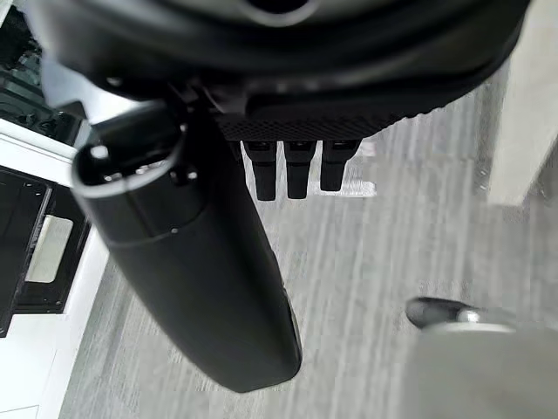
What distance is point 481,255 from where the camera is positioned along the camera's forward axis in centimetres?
52.5

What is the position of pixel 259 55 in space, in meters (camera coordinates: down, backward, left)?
(-0.027, -0.044, 0.004)

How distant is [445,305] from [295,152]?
529 millimetres

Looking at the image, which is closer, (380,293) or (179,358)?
(380,293)

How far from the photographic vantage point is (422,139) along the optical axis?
2.100ft

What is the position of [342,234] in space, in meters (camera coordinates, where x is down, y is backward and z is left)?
(0.054, -0.683, -0.154)

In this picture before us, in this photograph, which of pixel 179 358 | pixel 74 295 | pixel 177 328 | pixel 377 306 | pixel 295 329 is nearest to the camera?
pixel 177 328

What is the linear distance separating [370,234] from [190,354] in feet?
2.043

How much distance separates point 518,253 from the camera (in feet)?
1.632

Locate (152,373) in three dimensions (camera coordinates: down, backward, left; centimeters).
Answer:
(55.9, -92.4, 45.9)

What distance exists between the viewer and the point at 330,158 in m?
0.132

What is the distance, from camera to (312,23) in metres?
0.040

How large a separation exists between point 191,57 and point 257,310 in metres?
0.056

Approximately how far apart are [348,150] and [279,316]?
8.0 cm

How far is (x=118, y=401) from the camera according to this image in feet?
3.234

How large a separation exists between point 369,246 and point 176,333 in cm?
62.2

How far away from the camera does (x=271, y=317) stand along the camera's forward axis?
0.230ft

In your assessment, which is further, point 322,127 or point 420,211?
point 420,211

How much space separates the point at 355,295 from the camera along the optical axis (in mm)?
626

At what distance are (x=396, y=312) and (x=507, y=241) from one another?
0.851 feet

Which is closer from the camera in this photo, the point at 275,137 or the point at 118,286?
the point at 275,137

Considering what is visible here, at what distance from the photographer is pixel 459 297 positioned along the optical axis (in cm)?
52.4

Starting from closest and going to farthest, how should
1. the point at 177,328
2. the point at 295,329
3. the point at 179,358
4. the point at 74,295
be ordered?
the point at 177,328, the point at 295,329, the point at 179,358, the point at 74,295
